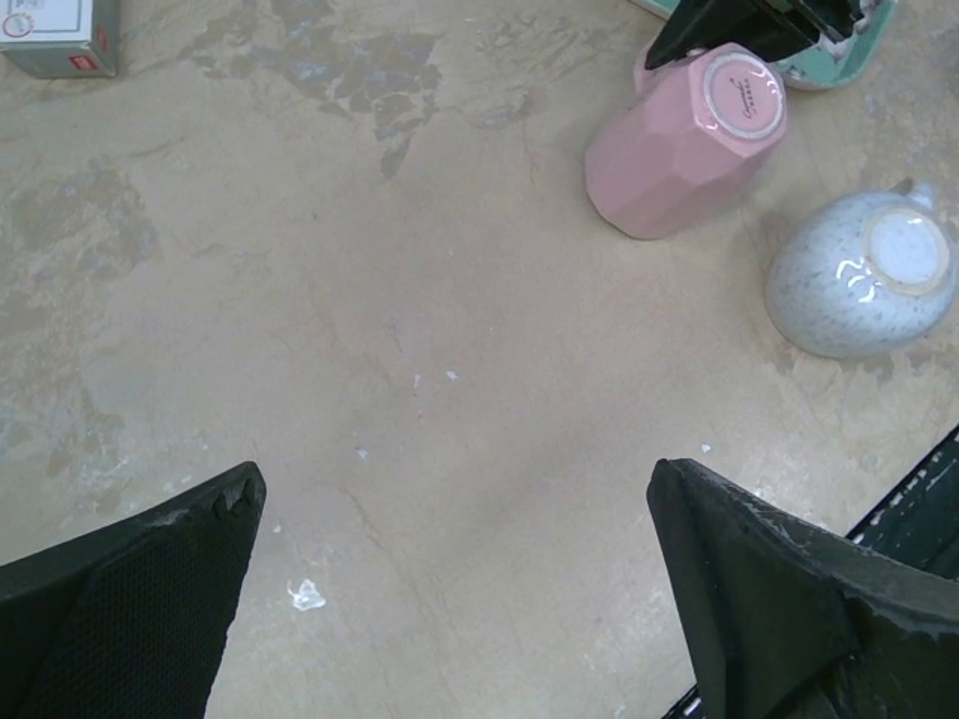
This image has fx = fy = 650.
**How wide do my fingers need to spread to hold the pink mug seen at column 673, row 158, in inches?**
2.9 in.

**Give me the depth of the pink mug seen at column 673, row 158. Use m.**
0.346 m.

